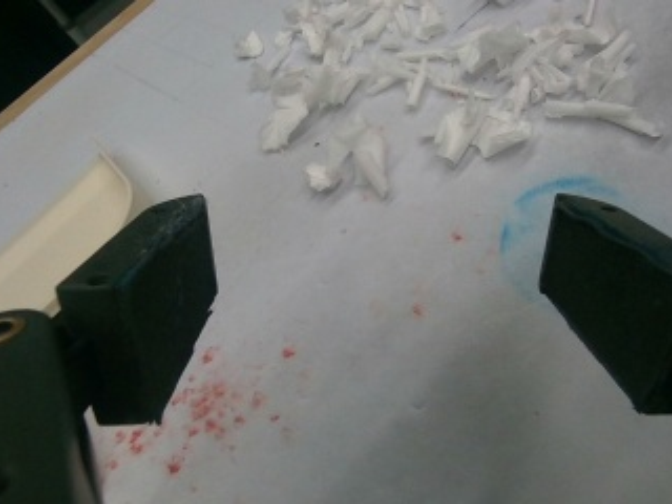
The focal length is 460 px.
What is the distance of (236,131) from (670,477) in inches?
8.57

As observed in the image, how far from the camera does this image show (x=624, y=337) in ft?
0.261

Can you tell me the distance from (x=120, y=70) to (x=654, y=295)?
0.359m

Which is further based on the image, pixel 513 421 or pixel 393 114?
pixel 393 114

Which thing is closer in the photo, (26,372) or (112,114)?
(26,372)

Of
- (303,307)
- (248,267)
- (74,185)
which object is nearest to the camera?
(303,307)

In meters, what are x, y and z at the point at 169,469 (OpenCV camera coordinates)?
(-0.054, 0.070, 0.149)

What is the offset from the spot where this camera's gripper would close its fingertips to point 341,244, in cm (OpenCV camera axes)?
(-0.7, 0.2, 6.3)

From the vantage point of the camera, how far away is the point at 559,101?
0.161m

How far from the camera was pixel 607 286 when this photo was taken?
0.084 metres

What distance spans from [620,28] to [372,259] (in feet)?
0.445

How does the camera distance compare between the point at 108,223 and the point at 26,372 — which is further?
the point at 108,223

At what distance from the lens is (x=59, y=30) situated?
4.629 ft

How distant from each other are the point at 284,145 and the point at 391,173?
0.198ft

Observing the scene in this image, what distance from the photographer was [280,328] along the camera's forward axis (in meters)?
0.161

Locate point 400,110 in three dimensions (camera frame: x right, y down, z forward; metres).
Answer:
(0.028, -0.061, 0.197)

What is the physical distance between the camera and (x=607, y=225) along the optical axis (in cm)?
8.5

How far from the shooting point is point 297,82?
0.225 metres

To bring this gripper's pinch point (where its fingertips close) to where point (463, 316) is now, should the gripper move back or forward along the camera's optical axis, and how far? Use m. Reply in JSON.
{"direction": "forward", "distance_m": 0.031}

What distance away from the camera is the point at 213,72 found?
27.9cm

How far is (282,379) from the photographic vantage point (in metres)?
0.150

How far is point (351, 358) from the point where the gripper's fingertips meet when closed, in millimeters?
54

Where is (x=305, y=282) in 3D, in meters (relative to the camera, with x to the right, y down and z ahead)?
(-0.011, 0.011, 0.168)

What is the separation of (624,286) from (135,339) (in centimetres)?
8.4

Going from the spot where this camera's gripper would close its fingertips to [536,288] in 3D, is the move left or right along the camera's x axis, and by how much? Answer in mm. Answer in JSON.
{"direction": "right", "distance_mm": 51}

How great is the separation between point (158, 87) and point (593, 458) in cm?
30.2

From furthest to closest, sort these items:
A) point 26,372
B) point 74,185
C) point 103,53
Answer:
point 103,53
point 74,185
point 26,372
